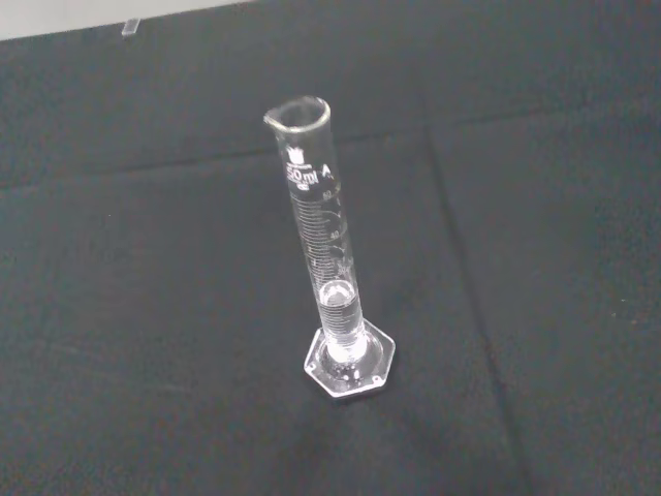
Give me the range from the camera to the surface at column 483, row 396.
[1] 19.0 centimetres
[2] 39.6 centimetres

2

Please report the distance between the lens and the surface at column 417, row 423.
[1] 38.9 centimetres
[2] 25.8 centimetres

1

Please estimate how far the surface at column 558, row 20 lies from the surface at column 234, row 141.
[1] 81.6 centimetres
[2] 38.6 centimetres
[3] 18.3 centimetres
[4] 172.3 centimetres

2

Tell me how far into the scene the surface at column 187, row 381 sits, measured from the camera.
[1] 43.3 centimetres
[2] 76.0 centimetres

1

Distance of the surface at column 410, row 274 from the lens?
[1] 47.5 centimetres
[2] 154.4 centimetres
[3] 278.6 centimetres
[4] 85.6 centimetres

1

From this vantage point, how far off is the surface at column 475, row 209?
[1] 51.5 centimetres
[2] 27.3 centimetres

1

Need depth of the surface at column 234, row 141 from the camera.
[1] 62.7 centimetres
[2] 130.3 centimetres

1

